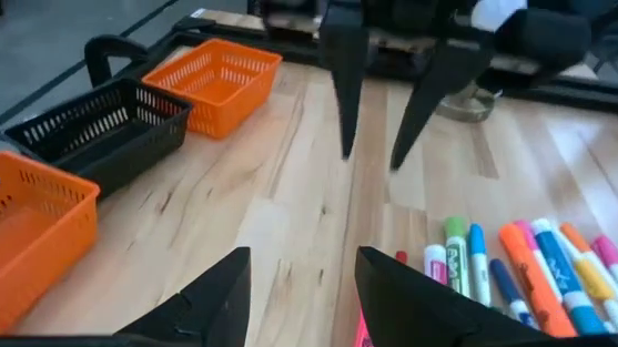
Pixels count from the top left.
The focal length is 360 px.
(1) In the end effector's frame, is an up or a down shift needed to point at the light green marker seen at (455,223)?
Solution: down
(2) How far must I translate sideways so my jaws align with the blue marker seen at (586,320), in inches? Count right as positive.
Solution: 9.1
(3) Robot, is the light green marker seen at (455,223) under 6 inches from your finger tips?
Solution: No
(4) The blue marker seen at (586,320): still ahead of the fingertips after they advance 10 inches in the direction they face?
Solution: No
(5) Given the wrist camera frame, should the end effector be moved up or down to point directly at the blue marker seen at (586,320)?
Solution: down
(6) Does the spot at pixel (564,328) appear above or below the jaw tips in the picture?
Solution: Below
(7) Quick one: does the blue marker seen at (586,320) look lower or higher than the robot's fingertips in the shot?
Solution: Lower
